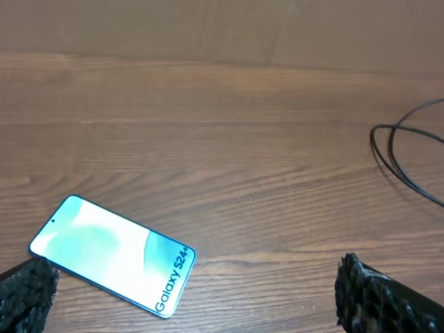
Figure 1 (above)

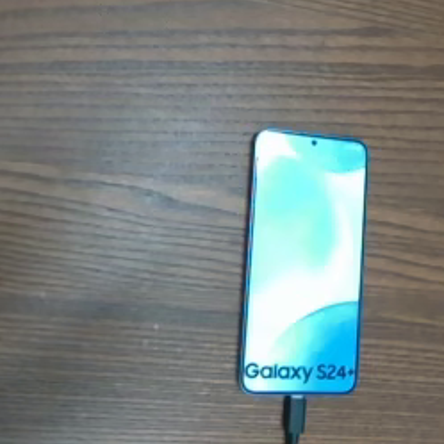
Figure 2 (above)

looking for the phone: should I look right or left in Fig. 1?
left

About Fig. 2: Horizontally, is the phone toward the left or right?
right

